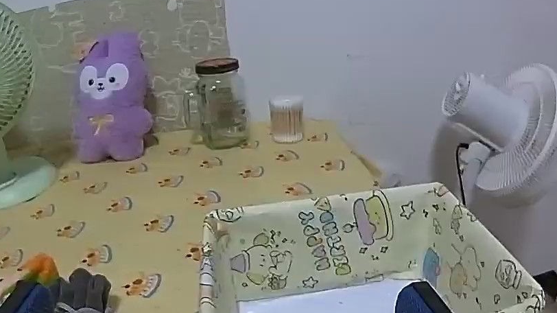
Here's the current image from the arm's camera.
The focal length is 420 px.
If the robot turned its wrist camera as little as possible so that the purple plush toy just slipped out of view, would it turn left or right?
Right.
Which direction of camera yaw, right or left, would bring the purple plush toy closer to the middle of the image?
Left.
